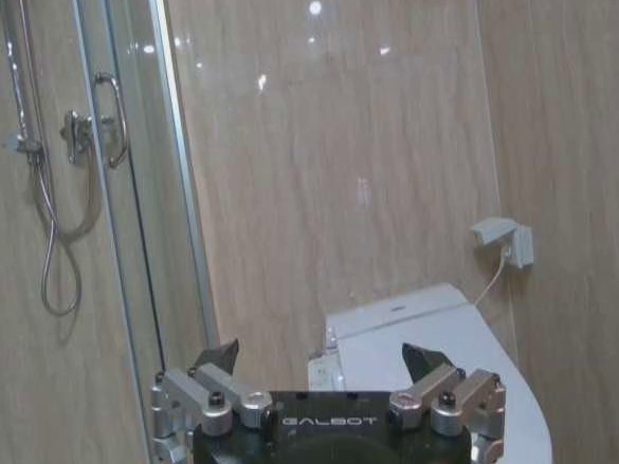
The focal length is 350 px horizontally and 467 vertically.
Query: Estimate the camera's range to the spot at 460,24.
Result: 125.3 centimeters
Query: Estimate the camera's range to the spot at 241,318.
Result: 123.4 centimeters
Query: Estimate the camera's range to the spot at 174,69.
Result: 120.1 centimeters
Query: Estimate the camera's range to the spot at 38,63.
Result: 125.2 centimeters
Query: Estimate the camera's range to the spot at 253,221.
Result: 124.1 centimeters
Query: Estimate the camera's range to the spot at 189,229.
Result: 121.1 centimeters
